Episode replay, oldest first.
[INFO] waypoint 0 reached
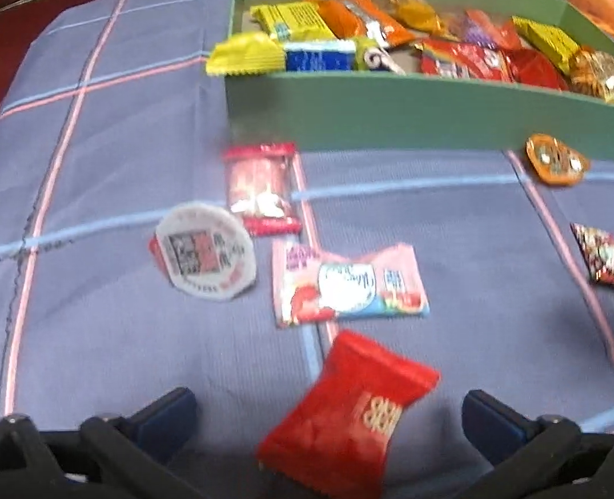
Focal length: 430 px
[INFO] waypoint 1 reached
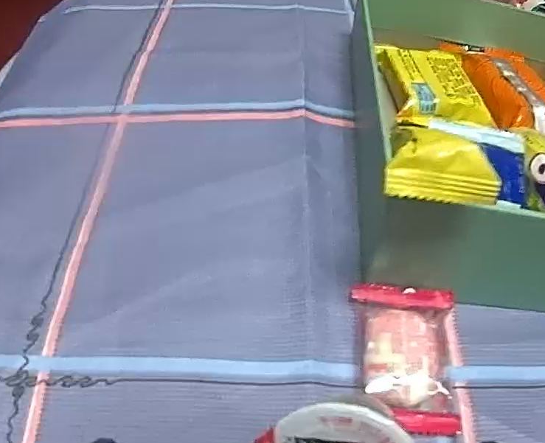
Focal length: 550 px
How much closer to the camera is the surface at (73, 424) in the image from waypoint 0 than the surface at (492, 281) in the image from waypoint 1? 2.2 in.
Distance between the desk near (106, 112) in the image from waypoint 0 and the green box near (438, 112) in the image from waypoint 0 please 9.2 in.
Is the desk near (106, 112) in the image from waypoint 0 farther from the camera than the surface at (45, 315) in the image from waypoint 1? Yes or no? Yes.
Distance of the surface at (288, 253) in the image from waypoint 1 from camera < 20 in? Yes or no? Yes.
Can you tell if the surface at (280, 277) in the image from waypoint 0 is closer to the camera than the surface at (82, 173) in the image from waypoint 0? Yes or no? Yes.
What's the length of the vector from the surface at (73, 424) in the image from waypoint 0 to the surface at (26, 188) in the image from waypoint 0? 6.7 in.
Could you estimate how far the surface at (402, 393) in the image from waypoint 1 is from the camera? 7.2 in.
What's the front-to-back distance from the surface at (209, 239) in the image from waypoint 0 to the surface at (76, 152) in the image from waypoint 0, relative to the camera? 3.0 in.
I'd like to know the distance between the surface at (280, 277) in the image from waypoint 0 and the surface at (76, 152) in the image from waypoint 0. 7.2 in.
